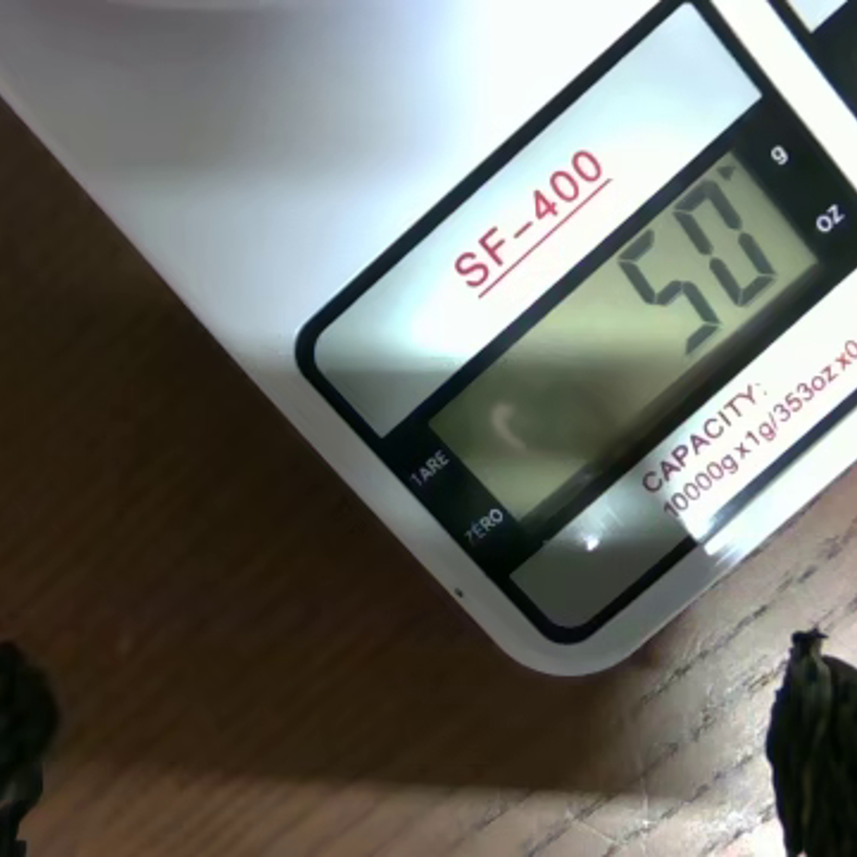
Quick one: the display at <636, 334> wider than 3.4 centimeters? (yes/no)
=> no
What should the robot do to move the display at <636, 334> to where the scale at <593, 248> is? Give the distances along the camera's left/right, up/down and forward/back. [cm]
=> left: 0.6, up: 1.1, back: 0.1
